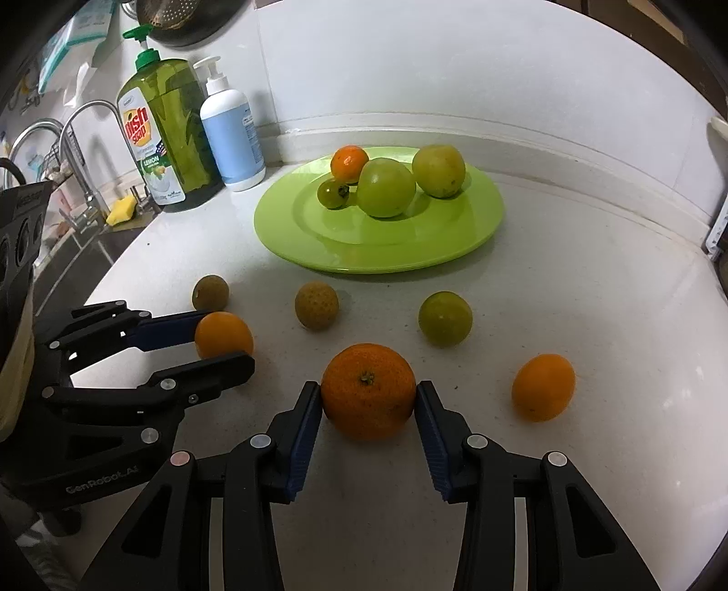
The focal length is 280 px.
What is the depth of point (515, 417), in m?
0.122
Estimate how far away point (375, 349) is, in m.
0.117
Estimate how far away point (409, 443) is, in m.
0.122
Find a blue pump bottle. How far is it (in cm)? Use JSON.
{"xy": [231, 136], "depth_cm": 24.7}
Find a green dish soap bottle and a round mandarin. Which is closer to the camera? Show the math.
Green dish soap bottle: pixel (166, 131), depth ~ 21.3 cm
Round mandarin: pixel (368, 390), depth ~ 10.4 cm
Depths: 10.4 < 21.3
Closer to the camera: round mandarin
